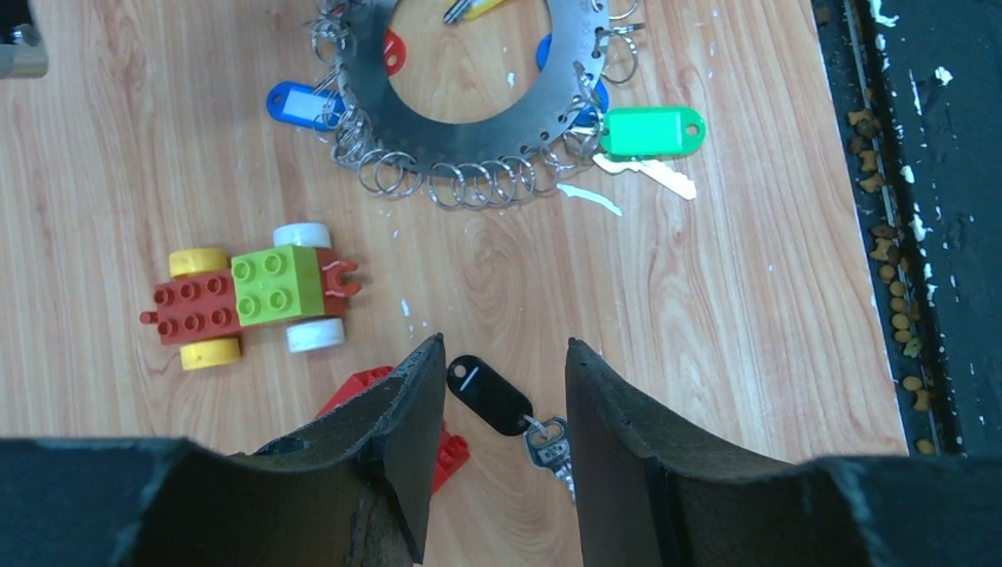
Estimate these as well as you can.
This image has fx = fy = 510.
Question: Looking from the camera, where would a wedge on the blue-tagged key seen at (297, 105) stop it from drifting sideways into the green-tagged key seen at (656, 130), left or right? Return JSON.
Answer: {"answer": "right"}

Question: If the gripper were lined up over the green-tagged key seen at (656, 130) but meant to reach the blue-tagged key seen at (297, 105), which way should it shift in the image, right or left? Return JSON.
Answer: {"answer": "left"}

